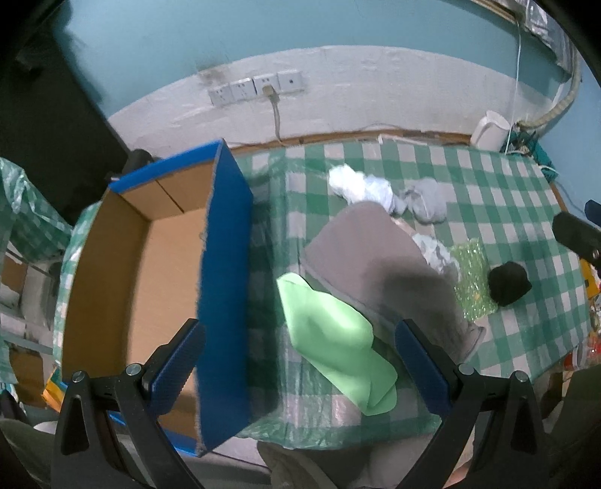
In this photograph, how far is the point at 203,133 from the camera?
807mm

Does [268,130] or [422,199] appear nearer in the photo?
[422,199]

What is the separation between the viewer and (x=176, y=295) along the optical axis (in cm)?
28.8

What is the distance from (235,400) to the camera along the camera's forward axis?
0.178 metres

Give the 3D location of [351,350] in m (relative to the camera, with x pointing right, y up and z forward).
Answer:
(0.052, -0.095, 0.209)

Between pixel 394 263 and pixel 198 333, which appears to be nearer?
pixel 198 333

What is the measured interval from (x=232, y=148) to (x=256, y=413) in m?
0.970

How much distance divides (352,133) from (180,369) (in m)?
0.981

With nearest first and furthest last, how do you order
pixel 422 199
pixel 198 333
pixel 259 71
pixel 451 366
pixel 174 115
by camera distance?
pixel 451 366 → pixel 198 333 → pixel 422 199 → pixel 259 71 → pixel 174 115

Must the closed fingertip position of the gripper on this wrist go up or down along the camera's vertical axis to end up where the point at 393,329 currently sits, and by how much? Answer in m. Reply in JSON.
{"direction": "down", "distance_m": 0.035}

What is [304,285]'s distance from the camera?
0.246m

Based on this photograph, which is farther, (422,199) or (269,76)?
(269,76)

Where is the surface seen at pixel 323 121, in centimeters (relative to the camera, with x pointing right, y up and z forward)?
(9.7, 51.9, 80.2)

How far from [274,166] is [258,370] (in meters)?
0.282

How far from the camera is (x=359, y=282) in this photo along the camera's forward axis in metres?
0.223

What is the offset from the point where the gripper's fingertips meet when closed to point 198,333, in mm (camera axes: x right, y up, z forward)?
(-46, -2, -35)

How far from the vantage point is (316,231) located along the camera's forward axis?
0.922 feet

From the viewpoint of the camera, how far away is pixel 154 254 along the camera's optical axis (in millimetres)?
324

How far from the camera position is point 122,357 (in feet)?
0.837

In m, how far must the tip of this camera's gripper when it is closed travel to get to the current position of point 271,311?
0.127

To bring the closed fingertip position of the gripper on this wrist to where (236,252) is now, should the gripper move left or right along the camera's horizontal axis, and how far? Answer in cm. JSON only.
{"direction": "left", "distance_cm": 6.9}

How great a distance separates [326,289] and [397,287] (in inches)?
3.01

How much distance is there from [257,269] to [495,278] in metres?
0.312

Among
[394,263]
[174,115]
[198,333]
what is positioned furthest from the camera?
[174,115]

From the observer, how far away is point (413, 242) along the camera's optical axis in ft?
0.694

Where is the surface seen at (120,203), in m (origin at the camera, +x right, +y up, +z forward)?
(-0.299, 0.084, 0.297)

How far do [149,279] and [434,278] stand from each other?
1.241 feet
